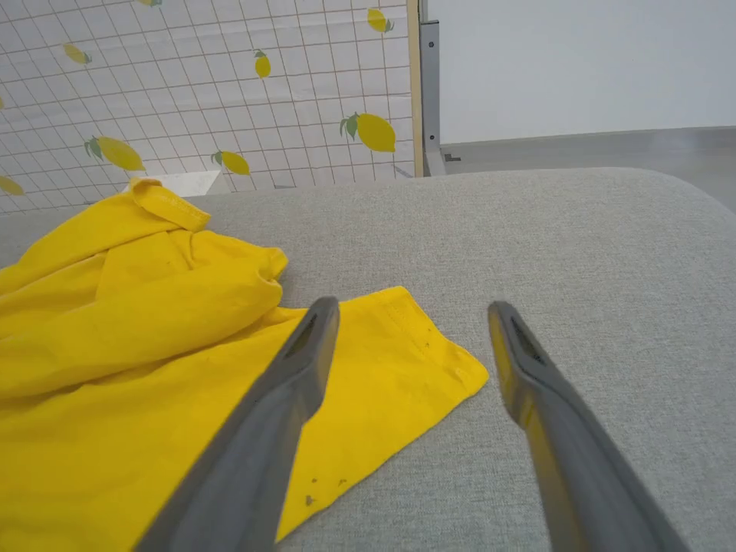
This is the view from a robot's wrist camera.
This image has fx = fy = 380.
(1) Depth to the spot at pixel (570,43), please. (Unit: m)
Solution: 0.80m.
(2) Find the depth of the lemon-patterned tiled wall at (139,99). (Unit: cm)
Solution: 79cm.
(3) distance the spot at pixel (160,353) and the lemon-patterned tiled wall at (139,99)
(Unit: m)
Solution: 0.78m.
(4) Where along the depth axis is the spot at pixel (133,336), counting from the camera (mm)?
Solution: 216mm.
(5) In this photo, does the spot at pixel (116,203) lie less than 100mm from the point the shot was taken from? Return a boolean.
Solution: False
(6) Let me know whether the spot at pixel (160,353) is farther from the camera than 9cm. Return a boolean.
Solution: True
